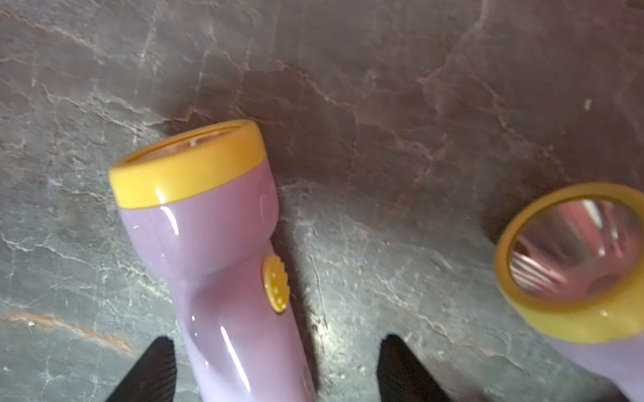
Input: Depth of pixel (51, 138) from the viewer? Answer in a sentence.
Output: Seen from the camera, pixel (51, 138) lies at a depth of 4.8 inches.
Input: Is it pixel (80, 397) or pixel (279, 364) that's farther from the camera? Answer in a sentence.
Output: From the camera's viewpoint, the farther of pixel (80, 397) and pixel (279, 364) is pixel (80, 397).
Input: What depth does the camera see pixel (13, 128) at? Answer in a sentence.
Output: Pixel (13, 128) appears at a camera distance of 4.7 inches.
